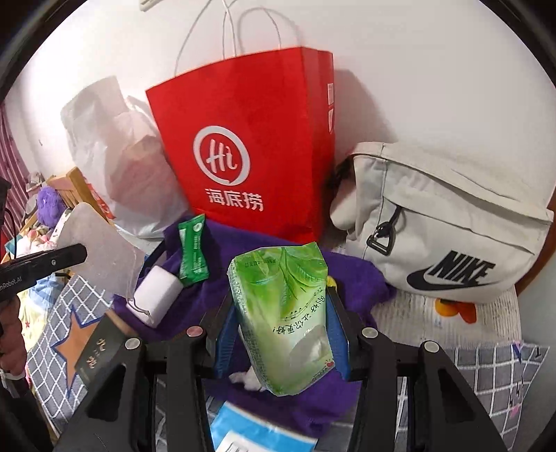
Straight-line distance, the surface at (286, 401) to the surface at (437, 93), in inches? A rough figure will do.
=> Roughly 17in.
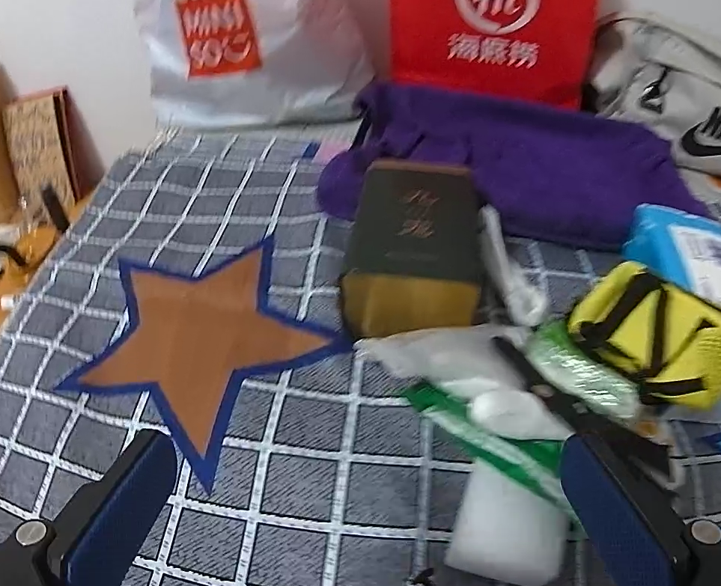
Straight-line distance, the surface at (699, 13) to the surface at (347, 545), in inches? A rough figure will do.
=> Roughly 30in.
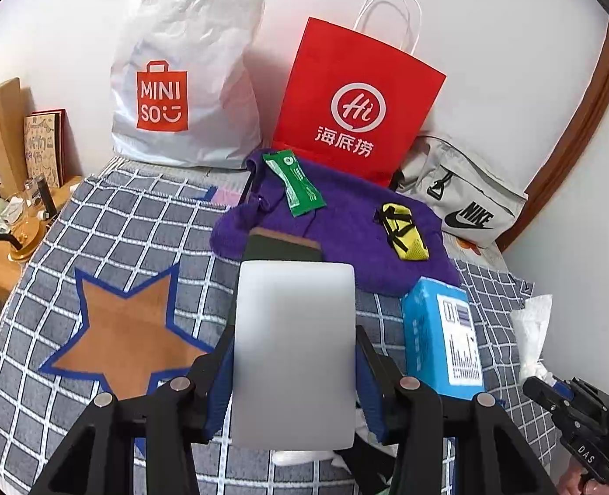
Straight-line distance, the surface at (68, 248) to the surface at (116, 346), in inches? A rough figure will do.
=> Roughly 6in.
